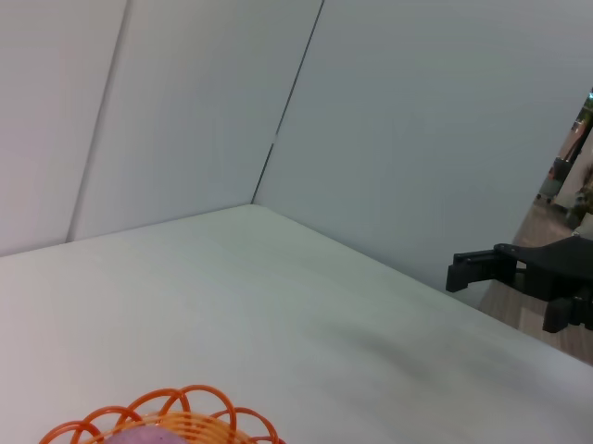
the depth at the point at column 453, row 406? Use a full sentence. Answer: The camera sees the point at column 453, row 406 at a depth of 53.4 centimetres.
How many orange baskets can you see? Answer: Just one.
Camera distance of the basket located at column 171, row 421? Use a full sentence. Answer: Seen from the camera, the basket located at column 171, row 421 lies at a depth of 34.1 centimetres.
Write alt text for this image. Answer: An orange basket with a pinkish item inside, partly in view on a white table beside pale panels, with a black gripper part at the right.
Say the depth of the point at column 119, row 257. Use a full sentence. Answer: The camera is separated from the point at column 119, row 257 by 57.8 centimetres.
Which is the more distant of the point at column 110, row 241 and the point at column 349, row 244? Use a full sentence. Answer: Checking the point at column 110, row 241 against the point at column 349, row 244, the farther from the camera turns out to be the point at column 349, row 244.
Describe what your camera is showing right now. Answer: I see a white tabletop against pale grey panels, with part of an orange looped basket holding something pinkish at the bottom edge and a black gripper part reaching in from the right.
